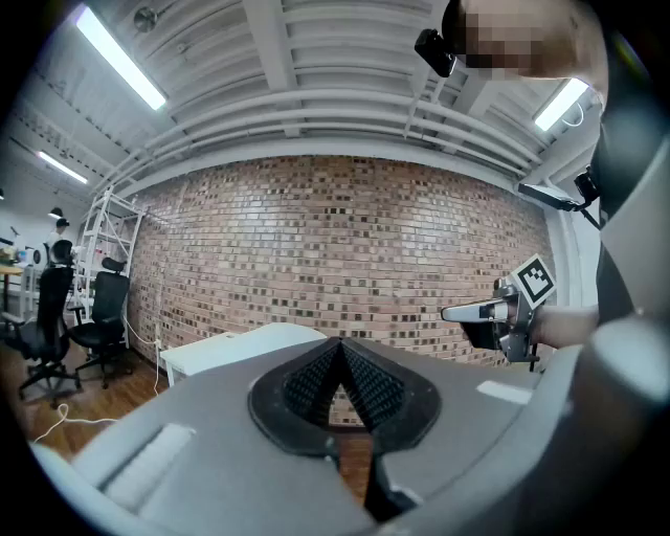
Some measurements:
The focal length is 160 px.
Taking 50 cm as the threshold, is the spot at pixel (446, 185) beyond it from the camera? yes
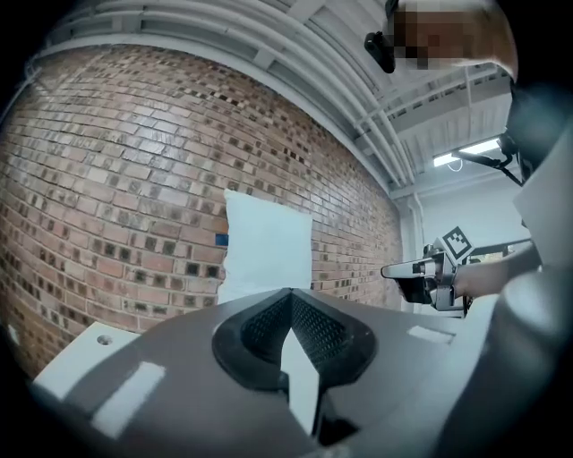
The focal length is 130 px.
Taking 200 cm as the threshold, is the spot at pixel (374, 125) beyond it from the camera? no
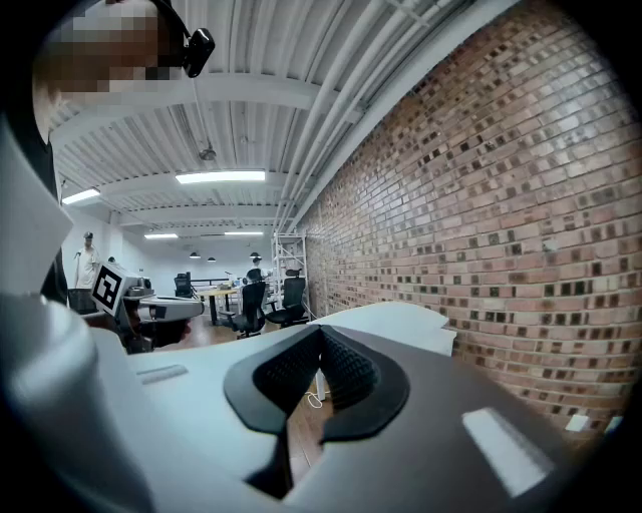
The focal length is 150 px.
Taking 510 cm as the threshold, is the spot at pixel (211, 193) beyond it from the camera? no
